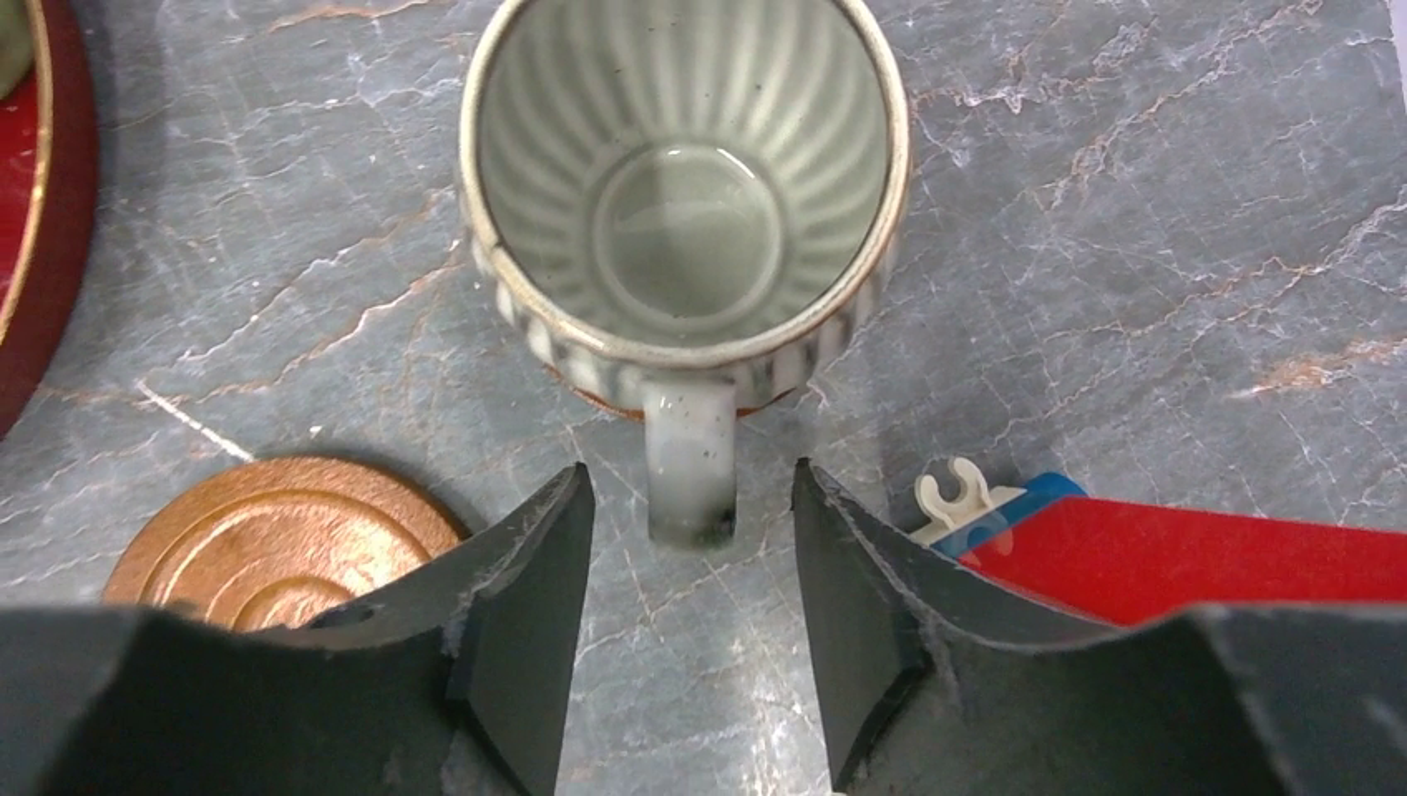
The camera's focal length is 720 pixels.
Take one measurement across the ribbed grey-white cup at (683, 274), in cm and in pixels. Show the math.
True size ≈ 7.5 cm
Edge pixels: (485, 274), (888, 274)
Apparent size = 888 - 485 = 403 px
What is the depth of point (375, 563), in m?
0.20
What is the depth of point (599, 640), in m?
0.21
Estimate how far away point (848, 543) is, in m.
0.10
